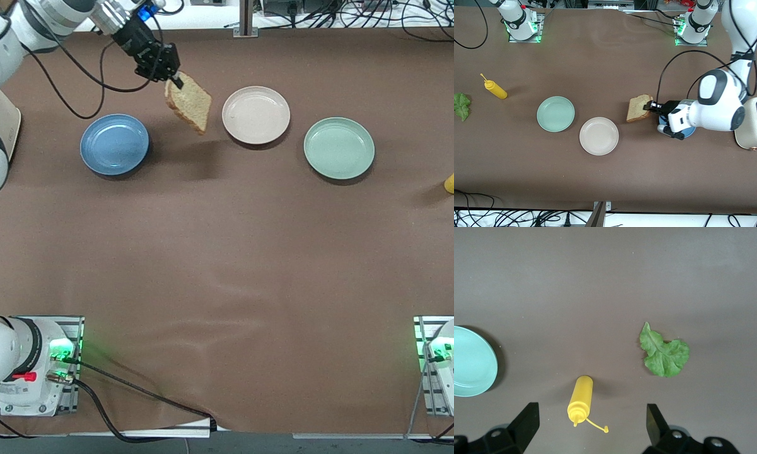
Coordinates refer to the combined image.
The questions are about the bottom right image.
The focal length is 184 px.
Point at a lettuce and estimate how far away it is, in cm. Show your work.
Position in the image: (665, 357)
Edge pixels: (639, 342), (684, 366)
Apparent size = sqrt((684 - 639)**2 + (366 - 342)**2) = 51 px
Real size ~ 14.2 cm
Depth = focal length * real size / apparent size = 184 * 14.2 / 51 = 51.2 cm
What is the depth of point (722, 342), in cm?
49.4
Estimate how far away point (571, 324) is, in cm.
47.5
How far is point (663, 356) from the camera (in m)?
0.49
